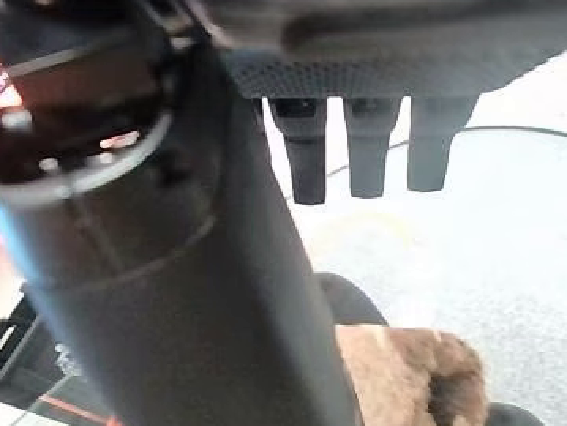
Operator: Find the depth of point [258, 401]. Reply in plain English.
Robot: Estimated at 80 mm.
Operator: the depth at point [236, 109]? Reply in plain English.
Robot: I'd estimate 68 mm.
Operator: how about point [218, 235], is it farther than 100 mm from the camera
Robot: No.
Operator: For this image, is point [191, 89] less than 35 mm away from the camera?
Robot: No.
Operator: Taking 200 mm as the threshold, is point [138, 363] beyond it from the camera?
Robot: No.
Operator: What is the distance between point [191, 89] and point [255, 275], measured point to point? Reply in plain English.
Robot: They're about 28 mm apart.
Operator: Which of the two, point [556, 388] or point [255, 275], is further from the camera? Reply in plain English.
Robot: I'd go with point [556, 388].
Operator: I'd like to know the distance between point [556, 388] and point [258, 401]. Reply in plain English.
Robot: approx 561 mm
